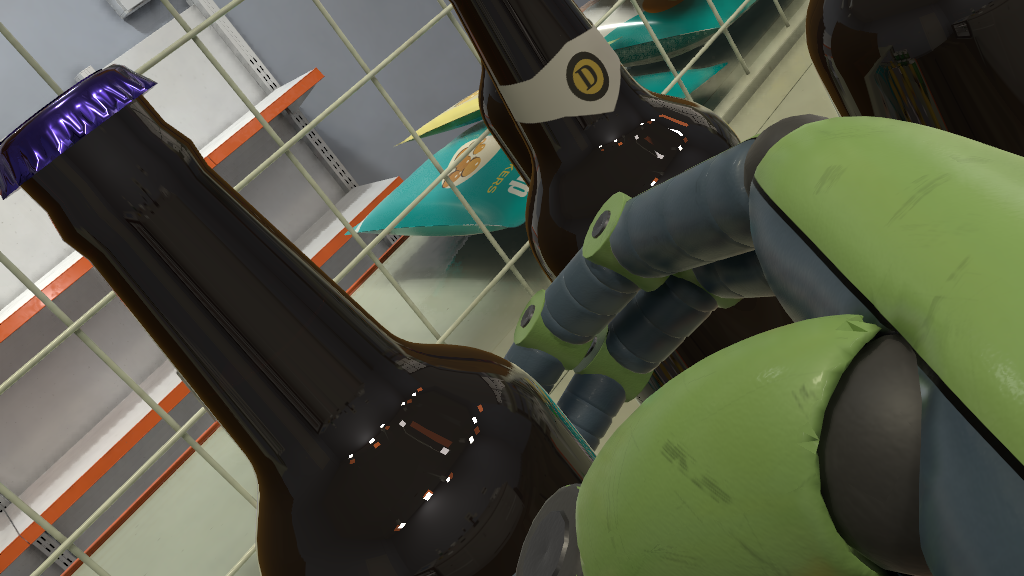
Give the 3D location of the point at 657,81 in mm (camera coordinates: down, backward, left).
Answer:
(-145, -617, -102)

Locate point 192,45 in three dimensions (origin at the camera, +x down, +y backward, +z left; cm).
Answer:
(-74.5, -269.1, 98.1)

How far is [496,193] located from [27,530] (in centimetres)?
202.0

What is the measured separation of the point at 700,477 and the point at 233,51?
9.587 feet

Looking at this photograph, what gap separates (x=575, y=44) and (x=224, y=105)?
2.728 m

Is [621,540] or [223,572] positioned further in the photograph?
[223,572]

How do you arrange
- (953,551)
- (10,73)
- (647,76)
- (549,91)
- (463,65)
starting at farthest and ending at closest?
(463,65) > (10,73) > (647,76) > (549,91) > (953,551)

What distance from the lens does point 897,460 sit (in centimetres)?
7.4

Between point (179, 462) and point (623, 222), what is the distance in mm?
604

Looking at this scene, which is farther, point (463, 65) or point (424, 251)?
point (463, 65)

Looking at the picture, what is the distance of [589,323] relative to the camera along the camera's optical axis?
0.626 ft

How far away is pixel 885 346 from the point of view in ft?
0.265

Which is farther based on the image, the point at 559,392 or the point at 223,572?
the point at 223,572

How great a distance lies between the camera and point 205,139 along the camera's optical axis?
271.0 cm

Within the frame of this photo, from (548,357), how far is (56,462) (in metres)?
2.591

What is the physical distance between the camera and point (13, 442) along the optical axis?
2395 mm

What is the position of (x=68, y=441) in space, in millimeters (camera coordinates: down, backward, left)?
(433, -2475, 1252)

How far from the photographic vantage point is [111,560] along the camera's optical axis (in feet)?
2.013

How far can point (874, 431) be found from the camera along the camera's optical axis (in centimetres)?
7.5

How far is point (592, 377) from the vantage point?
208 millimetres

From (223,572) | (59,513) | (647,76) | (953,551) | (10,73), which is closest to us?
(953,551)

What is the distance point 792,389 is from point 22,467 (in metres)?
2.743

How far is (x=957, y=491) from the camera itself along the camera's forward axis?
66 millimetres
